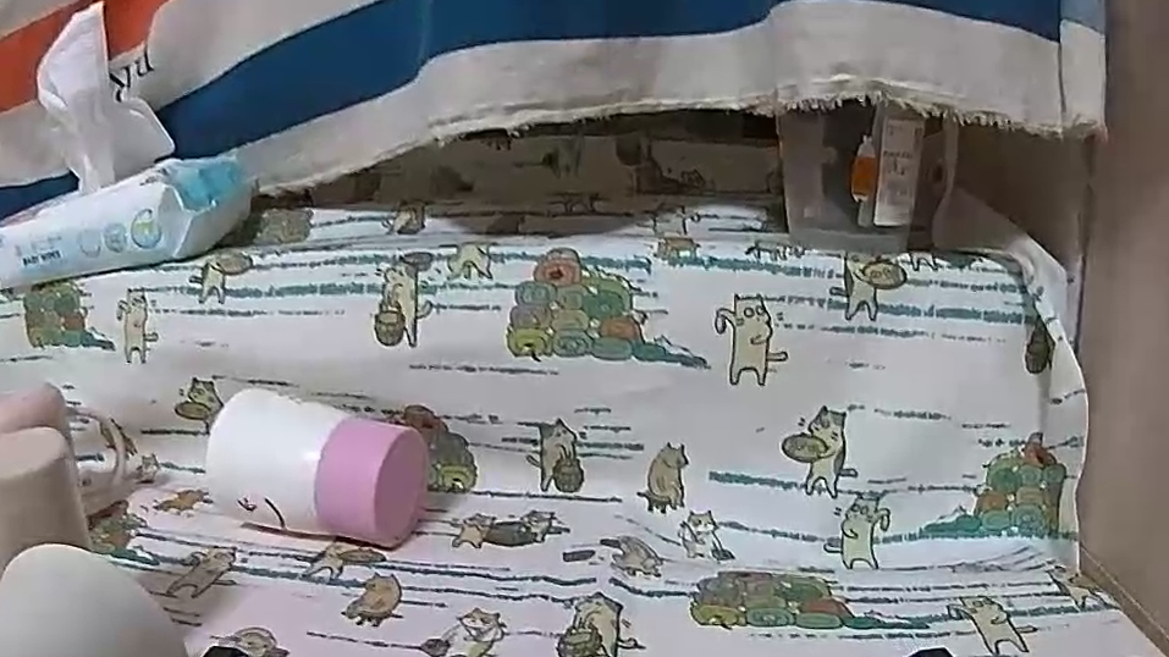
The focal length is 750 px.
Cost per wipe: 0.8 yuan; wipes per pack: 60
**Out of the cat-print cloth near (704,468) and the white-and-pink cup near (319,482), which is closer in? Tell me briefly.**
Closer: the white-and-pink cup

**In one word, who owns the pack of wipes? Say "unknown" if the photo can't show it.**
Unknown

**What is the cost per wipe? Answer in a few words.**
0.8 yuan per wipe

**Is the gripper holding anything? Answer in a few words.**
No, nothing visibly held

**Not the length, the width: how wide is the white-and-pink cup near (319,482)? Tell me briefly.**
About 0.070 m.

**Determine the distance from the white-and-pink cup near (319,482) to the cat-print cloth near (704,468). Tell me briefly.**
~0.224 m

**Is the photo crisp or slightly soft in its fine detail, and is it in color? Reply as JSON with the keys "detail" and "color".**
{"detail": "slightly soft", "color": true}

